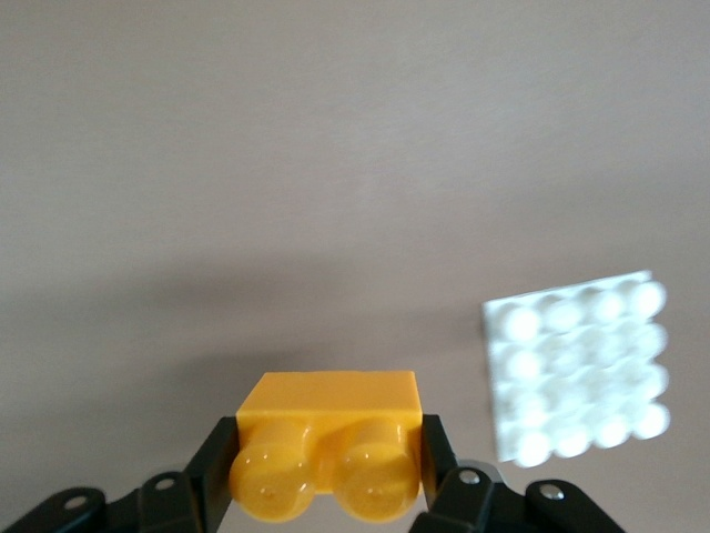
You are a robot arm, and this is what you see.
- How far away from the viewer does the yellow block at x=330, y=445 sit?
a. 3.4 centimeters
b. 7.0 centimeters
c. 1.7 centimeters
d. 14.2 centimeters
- d.
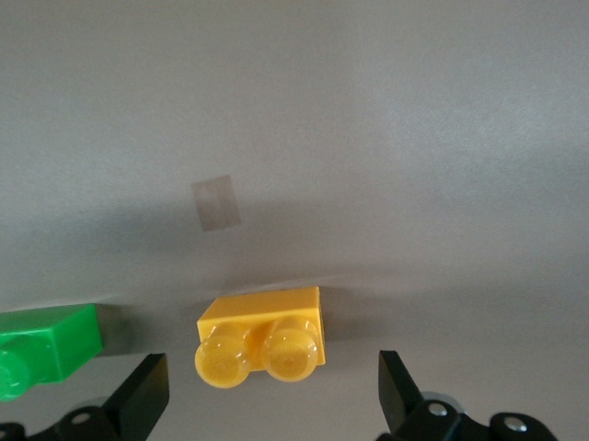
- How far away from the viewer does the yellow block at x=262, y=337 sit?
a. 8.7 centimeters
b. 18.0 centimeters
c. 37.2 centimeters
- b.
